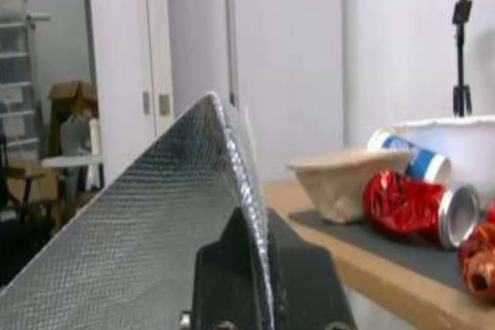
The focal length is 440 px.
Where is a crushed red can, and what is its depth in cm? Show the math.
Location: (406, 206)
Opposite edges: (363, 198), (478, 220)
Size in the image = √((478 - 363)² + (220 - 198)²) = 117 px
Actual size ≈ 13.1 cm
Distance = focal length × actual size / size in the image = 440 × 13.1 / 117 = 49.3 cm
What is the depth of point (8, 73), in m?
3.886
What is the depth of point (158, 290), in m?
0.172
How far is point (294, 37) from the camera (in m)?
1.440
